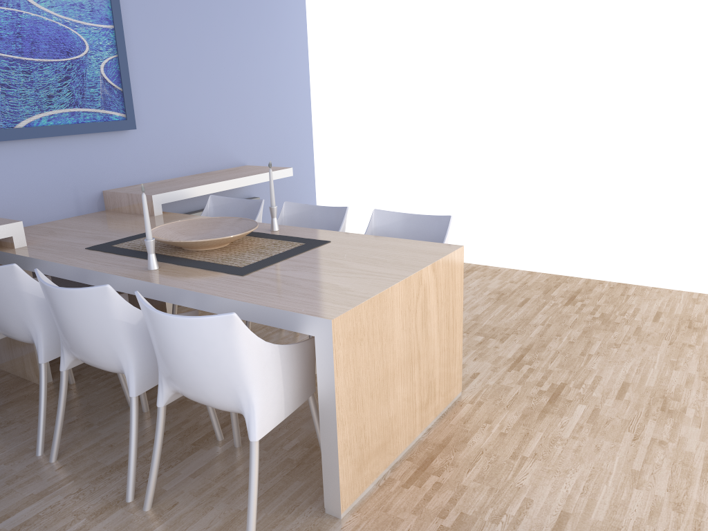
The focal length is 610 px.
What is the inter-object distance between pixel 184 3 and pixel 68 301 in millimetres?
2764

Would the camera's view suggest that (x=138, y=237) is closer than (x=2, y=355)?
Yes

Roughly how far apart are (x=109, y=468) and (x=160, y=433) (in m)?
0.45

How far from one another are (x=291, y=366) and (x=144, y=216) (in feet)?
3.02

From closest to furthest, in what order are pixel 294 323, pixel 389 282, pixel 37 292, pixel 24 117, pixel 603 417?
pixel 294 323 → pixel 389 282 → pixel 37 292 → pixel 603 417 → pixel 24 117

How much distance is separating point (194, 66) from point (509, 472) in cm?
338

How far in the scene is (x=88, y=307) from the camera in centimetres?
209

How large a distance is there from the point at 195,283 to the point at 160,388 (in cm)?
40

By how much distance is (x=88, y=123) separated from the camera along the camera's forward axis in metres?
3.57

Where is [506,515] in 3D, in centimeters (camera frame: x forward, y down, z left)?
(205, 84, -51)

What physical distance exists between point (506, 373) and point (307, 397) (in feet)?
4.37

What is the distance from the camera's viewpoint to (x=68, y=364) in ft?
7.90

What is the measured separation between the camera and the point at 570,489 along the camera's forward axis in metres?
2.17

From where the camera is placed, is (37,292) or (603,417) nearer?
(37,292)

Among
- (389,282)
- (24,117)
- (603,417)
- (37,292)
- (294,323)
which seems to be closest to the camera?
(294,323)

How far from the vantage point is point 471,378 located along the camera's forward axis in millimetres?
3016

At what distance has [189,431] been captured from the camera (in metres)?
2.64

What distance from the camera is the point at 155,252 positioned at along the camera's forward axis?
2731 mm

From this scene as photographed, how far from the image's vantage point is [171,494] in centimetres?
223

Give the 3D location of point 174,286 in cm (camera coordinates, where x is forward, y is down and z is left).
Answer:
(225, 8, 66)

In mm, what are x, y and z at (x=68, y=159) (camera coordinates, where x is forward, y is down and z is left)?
(3570, -618, 1661)

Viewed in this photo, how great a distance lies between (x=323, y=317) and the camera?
189 centimetres

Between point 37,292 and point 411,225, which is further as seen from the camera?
point 411,225
